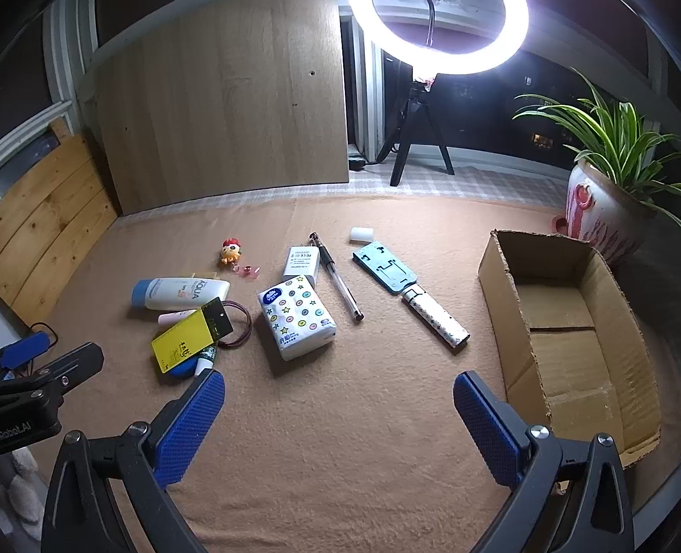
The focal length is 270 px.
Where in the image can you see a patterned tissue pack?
(298, 316)

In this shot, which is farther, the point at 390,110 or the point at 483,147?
the point at 483,147

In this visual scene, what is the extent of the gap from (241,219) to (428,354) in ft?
1.13

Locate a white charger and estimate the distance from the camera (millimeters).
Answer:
[301, 260], 304 millimeters

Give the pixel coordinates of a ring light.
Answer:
[438, 25]

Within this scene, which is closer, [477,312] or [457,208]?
[477,312]

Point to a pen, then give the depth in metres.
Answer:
(338,279), 0.303 metres

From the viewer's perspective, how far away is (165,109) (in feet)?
1.24

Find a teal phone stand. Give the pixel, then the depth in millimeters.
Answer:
(384, 269), 310 millimeters

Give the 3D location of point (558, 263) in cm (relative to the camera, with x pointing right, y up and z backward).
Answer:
(27.7, 2.2, -26.6)

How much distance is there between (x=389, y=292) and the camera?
29.2cm

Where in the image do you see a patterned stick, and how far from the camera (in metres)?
(434, 316), 0.254 metres

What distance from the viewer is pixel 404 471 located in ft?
0.55

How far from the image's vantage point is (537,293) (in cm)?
26.6

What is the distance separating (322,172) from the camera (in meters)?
0.47

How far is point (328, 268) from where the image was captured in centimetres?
31.7

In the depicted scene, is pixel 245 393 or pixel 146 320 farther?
pixel 146 320

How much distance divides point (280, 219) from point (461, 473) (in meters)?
0.39

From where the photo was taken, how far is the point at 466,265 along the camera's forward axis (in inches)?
12.38

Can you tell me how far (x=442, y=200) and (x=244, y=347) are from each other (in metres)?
0.37

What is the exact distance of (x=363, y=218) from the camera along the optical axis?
389mm

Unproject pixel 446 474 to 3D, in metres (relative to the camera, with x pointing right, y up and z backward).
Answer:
(0.084, -0.153, -0.159)

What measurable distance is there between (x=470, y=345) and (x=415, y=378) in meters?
0.07
